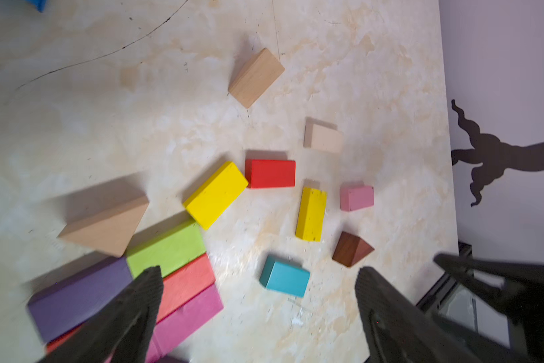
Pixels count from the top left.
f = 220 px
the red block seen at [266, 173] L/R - Right
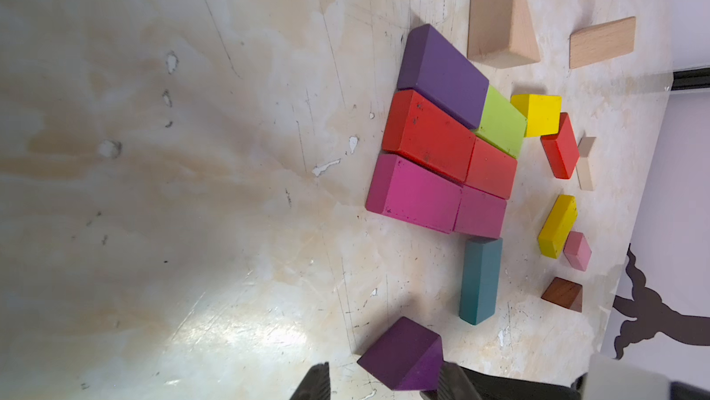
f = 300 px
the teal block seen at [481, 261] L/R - Right
